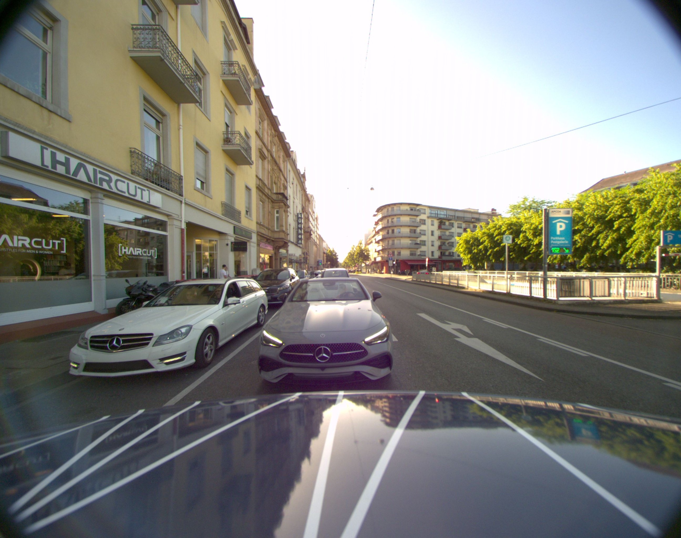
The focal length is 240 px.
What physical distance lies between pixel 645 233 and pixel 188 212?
1004 inches

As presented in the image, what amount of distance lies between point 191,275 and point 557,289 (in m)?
17.4

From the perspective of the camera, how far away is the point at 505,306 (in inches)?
432

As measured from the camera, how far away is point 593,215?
19.2m

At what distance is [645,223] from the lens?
14.7m

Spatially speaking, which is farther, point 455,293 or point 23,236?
point 455,293

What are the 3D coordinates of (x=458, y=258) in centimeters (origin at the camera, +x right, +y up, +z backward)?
(3259, 376, -6707)

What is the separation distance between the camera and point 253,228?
60.6 feet

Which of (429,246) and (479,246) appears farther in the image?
(429,246)

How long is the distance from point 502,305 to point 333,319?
10835 mm

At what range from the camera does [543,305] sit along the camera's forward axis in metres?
9.89

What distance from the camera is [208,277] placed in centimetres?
1559

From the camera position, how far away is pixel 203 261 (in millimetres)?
15606

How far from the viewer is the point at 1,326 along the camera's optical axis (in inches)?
193

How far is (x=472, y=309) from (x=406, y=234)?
52.3 m

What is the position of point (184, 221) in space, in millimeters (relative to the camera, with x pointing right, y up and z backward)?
(-6815, 2178, -10374)

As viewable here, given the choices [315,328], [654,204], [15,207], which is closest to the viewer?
[315,328]

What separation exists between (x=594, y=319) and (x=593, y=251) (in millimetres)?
16441

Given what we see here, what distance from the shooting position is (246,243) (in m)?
17.7

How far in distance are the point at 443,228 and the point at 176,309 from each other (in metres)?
69.9

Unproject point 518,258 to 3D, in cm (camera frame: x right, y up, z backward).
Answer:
(2066, 156, -2792)

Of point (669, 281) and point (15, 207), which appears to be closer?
point (15, 207)

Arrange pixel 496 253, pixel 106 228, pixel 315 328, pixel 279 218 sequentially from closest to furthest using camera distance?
pixel 315 328, pixel 106 228, pixel 279 218, pixel 496 253
